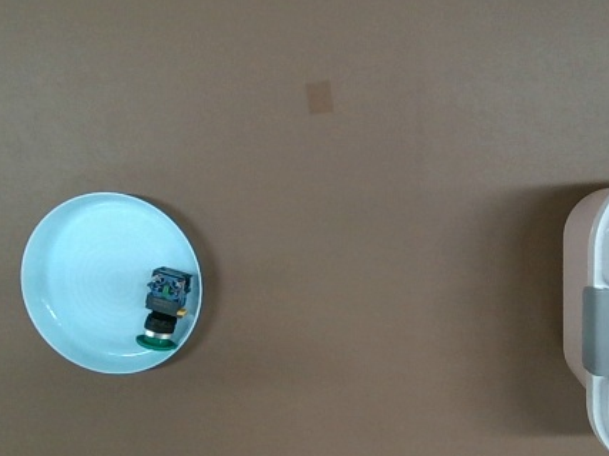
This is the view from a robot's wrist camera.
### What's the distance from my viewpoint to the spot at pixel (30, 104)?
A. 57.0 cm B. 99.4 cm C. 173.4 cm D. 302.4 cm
A

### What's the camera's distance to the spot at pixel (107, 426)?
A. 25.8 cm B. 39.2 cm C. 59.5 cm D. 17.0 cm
C

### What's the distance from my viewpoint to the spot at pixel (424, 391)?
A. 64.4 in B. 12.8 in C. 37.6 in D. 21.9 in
D

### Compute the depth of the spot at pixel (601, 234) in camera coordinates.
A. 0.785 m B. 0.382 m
B

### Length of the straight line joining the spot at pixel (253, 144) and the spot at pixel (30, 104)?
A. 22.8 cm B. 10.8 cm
A

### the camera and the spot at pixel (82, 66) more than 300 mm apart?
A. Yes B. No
A

